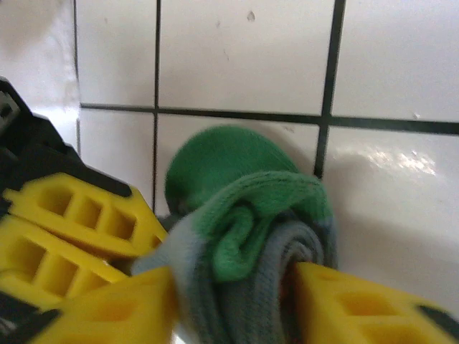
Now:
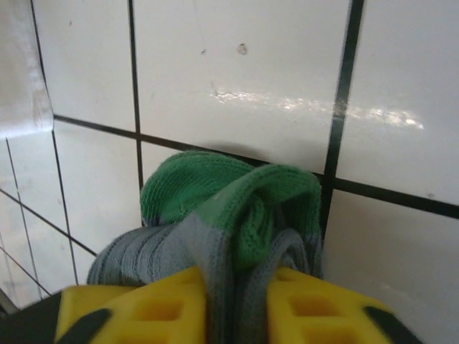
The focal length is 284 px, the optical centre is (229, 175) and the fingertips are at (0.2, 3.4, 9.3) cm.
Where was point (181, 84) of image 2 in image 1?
[197, 57]
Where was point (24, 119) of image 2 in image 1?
[56, 105]
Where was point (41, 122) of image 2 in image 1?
[69, 110]
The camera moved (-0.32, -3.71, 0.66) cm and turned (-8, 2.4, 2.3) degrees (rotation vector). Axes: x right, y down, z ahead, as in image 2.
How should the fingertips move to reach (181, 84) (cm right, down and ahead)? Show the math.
Same point in image 1: (197, 57)
Lens distortion: small
Corrected for the turn = (197, 57) rotated by (8, -2.4, -2.3) degrees = (176, 8)
Shift in y = 8 - 84 = -76 px
Pixels from centre = 8 - 175 = -167 px
Depth = (focal length × move down - pixels from centre × move ahead) / shift = (284 × (-3.71) - (-167) × 0.66) / (-76) = (-1053.64 - (-110.22)) / (-76) = -943.42 / (-76) = 12.4 cm
Right of the camera = (x - centre x) × depth / focal length = (181 - 229) × 12.4 / 284 = -2.1 cm
Down from the camera = (y - centre y) × depth / focal length = (84 - 175) × 12.4 / 284 = -4.0 cm
Offset = (right, down, depth) - fingertips = (-2.1, -4.0, 12.4) - (0.2, 3.4, 9.3) = (-2.3, -7.4, 3.1) cm
Between the fingers? no
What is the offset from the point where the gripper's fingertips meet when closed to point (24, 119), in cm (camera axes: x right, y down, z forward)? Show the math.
Same point in image 1: (56, 105)
Lens distortion: small
Corrected for the turn = (56, 105) rotated by (8, -2.4, -2.3) degrees = (27, 66)
Shift in y = 66 - 119 = -53 px
Pixels from centre = 66 - 175 = -109 px
Depth = (focal length × move down - pixels from centre × move ahead) / shift = (284 × (-3.71) - (-109) × 0.66) / (-53) = (-1053.64 - (-71.94)) / (-53) = -981.7 / (-53) = 18.5 cm
Right of the camera ≈ -13.5 cm
Down from the camera ≈ -3.7 cm
Offset = (right, down, depth) - fingertips = (-13.5, -3.7, 18.5) - (0.2, 3.4, 9.3) = (-13.7, -7.1, 9.2) cm
Between the fingers? no
